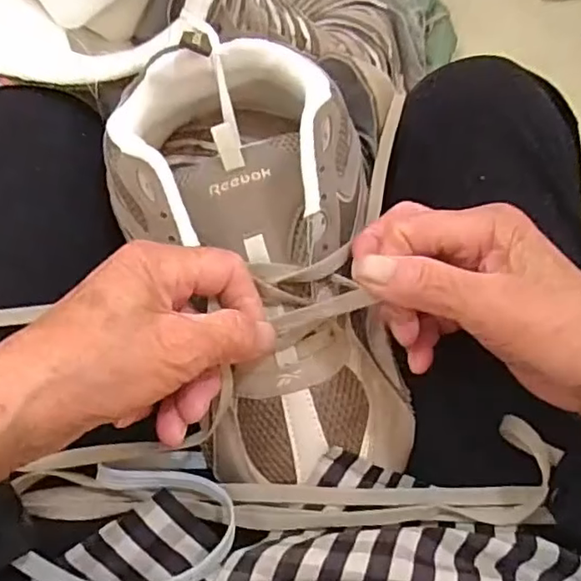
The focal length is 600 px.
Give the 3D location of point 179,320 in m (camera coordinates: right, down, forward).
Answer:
(-0.043, 0.011, 0.230)

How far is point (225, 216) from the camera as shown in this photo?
12.08 inches

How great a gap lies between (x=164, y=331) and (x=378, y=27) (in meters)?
0.686

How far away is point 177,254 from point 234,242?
0.193 feet

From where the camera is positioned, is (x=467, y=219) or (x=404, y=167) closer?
(x=467, y=219)

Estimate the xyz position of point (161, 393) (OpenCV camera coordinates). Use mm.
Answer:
(-48, 39, 224)

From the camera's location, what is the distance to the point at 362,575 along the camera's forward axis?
23.7cm

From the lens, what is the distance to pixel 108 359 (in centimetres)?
20.8

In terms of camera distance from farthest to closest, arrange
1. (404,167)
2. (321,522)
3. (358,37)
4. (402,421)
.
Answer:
1. (358,37)
2. (404,167)
3. (402,421)
4. (321,522)

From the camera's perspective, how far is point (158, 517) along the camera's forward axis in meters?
0.261

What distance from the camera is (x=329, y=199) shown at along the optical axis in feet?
0.921

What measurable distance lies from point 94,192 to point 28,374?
0.172 m

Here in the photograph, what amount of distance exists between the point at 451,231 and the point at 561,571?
15.6 centimetres

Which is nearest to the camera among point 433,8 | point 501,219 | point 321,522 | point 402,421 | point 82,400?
point 82,400

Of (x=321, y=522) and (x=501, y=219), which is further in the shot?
(x=321, y=522)

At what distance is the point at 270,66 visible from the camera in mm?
313

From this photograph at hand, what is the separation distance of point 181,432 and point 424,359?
0.117 metres

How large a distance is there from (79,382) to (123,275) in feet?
0.153

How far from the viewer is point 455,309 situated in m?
0.226

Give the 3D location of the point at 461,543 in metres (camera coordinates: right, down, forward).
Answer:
(0.074, 0.110, 0.259)

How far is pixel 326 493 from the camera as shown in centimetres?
28.3

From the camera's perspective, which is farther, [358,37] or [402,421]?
[358,37]

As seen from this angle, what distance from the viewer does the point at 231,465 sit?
1.012 ft
